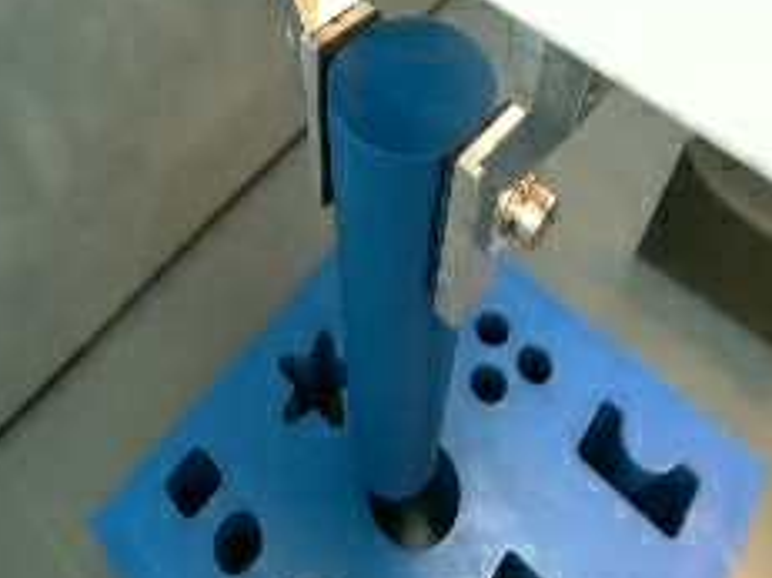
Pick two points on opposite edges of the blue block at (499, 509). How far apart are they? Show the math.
Real size ~ 29.8 cm
Opposite edges: (105, 509), (753, 509)
Size in pixels = 753 - 105 = 648 px
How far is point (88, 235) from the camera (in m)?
0.337
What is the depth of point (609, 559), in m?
0.227
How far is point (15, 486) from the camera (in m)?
0.302
